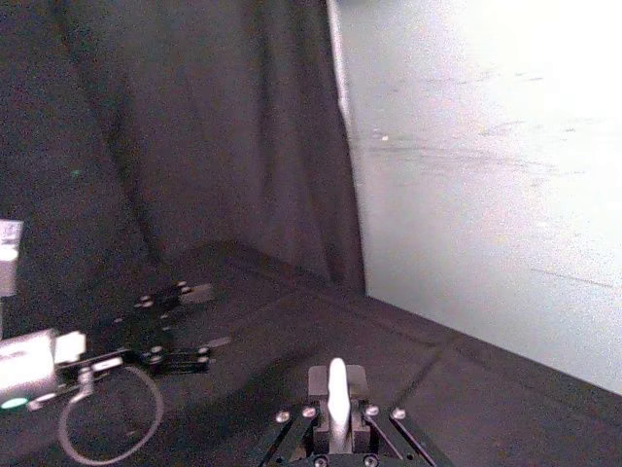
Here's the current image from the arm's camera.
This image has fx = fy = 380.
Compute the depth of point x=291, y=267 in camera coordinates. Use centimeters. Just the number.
72.5
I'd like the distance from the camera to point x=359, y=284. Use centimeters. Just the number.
101.9
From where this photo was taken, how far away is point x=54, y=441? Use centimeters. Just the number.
43.0
